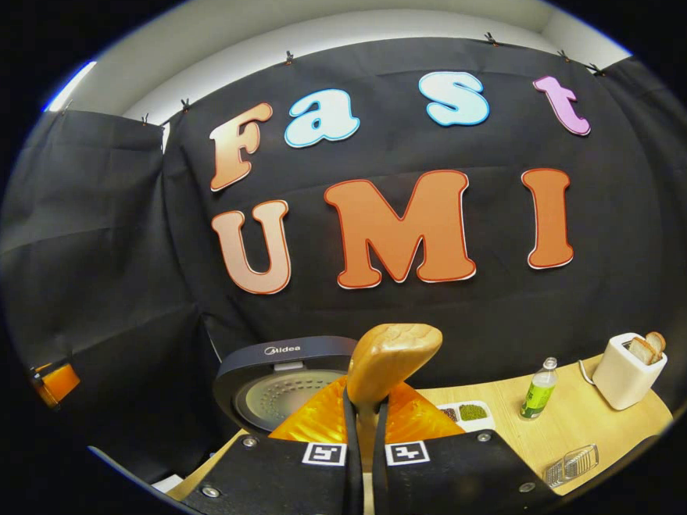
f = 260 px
depth at the wooden spoon @ [390, 360]: 8.8 centimetres.
the surface at [298, 287] depth estimate: 72.0 centimetres.
camera-to-surface at [567, 321] distance: 49.6 centimetres.
the surface at [373, 99] range from camera: 56.9 centimetres.
the surface at [259, 309] camera distance: 80.0 centimetres.
camera-to-surface at [304, 212] distance: 65.7 centimetres.
the surface at [398, 247] distance to camera: 60.1 centimetres.
